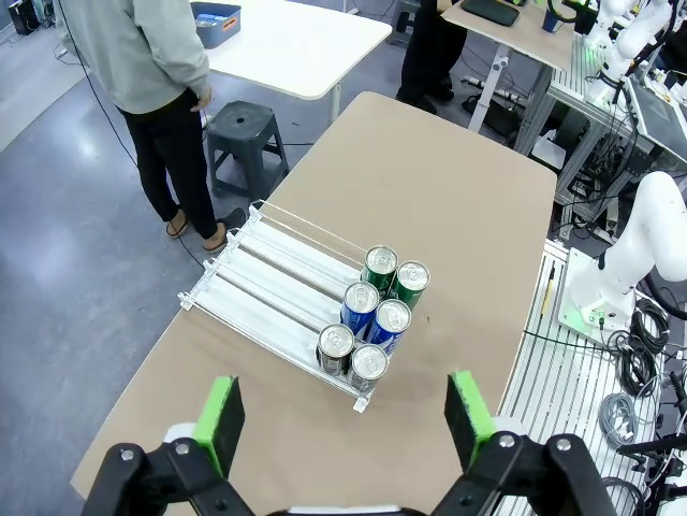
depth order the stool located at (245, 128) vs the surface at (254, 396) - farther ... the stool located at (245, 128)
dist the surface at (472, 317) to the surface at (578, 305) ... 15 inches
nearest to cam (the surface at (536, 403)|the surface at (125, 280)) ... the surface at (536, 403)
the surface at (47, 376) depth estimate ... 53 inches
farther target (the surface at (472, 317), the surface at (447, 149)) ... the surface at (447, 149)
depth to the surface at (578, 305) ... 34 inches
